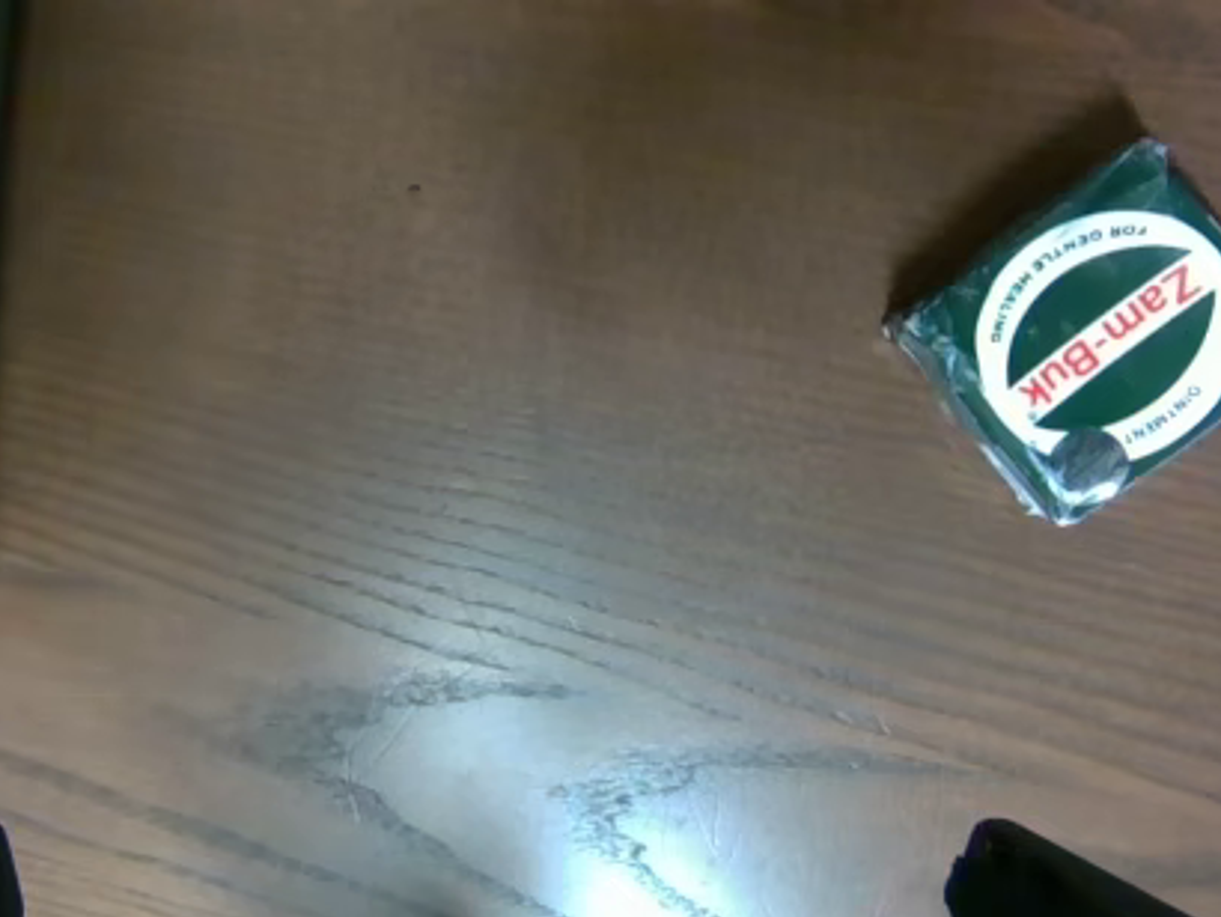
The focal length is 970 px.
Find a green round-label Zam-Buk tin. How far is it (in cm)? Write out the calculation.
Position in the image: (1112, 331)
Endpoints: (1024, 231), (1181, 448)
Size in pixels = sqrt((1181 - 1024)^2 + (448 - 231)^2) = 268 px
Actual size: about 6.1 cm
Depth = focal length * actual size / size in pixels = 970 * 6.1 / 268 = 22.1 cm
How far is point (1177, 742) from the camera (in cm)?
25.0
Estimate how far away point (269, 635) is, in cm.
28.8
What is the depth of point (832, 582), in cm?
25.8
